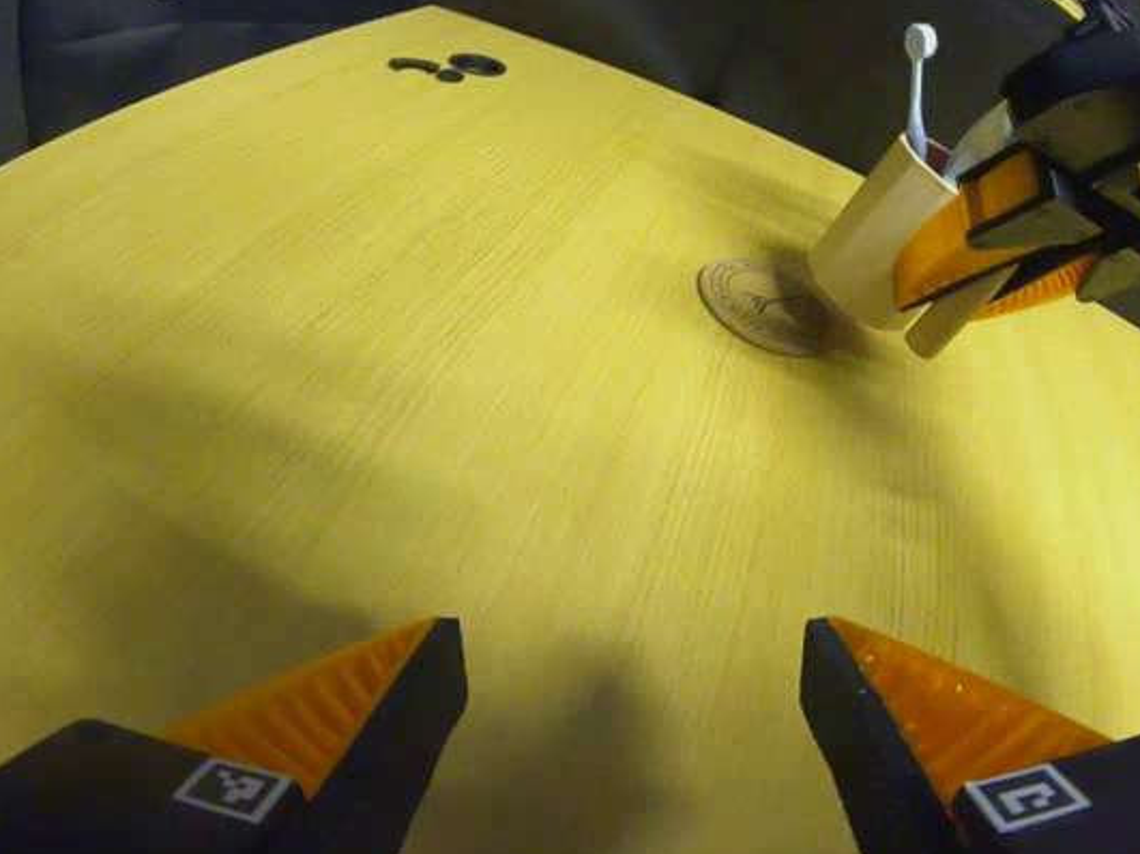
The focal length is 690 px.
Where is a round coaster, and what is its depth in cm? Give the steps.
Location: (765, 307)
Edges: (700, 271), (826, 340)
Size in the image = sqrt((826 - 700)^2 + (340 - 271)^2) = 144 px
True size ≈ 9.2 cm
Depth = focal length * true size / size in the image = 690 * 9.2 / 144 = 44.1 cm
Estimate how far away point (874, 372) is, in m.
0.407
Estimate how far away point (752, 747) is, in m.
0.201
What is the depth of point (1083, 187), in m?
0.226
